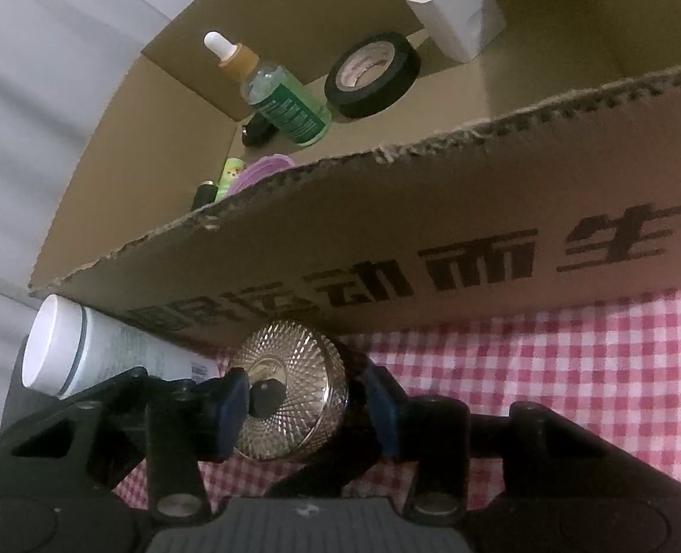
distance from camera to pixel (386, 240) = 10.5 centimeters
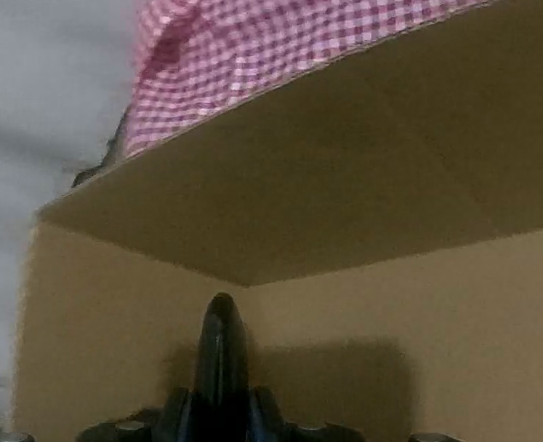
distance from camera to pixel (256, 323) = 21.8 centimeters
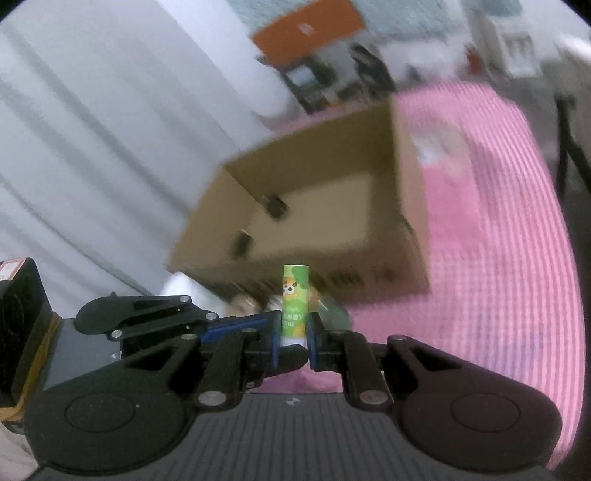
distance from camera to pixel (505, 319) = 18.4 centimeters
